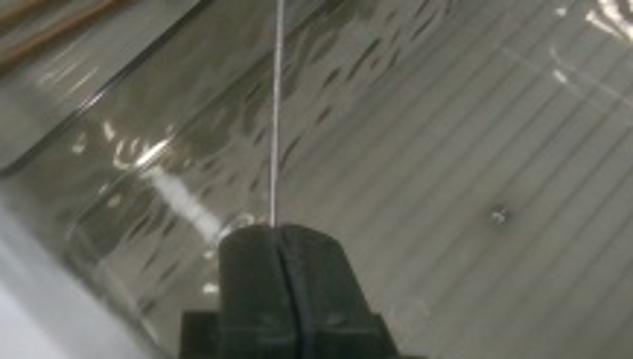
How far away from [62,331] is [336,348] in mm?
185

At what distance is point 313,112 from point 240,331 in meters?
0.184

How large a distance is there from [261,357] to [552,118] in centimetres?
23.2

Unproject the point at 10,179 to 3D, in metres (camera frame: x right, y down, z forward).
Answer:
(-0.091, 0.000, 0.178)

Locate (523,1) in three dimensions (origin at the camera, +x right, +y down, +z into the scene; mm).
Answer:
(91, -79, 310)

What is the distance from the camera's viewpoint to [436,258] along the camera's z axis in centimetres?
24.7

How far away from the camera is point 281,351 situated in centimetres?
7.8

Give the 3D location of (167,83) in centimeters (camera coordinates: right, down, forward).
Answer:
(-4.8, -3.1, 20.4)

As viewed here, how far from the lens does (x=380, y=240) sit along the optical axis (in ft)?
0.821

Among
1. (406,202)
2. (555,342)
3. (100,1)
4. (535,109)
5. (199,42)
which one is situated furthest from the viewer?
(100,1)

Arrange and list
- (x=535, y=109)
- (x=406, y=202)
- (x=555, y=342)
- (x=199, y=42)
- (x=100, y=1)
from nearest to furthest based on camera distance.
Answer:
(x=199, y=42), (x=555, y=342), (x=406, y=202), (x=535, y=109), (x=100, y=1)

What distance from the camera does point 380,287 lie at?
0.241 metres

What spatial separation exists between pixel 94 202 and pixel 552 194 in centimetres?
17.7

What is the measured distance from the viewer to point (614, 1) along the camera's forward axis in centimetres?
31.0

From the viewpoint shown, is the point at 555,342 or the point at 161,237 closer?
the point at 161,237

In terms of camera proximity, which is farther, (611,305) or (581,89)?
(581,89)

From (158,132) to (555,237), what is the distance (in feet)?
0.502

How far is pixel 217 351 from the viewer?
0.261 feet

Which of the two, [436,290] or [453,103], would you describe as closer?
[436,290]

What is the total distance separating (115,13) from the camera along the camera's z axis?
30.7 centimetres

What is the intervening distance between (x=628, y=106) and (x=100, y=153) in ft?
0.701

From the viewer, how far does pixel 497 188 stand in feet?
0.863

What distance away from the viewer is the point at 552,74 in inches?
11.45
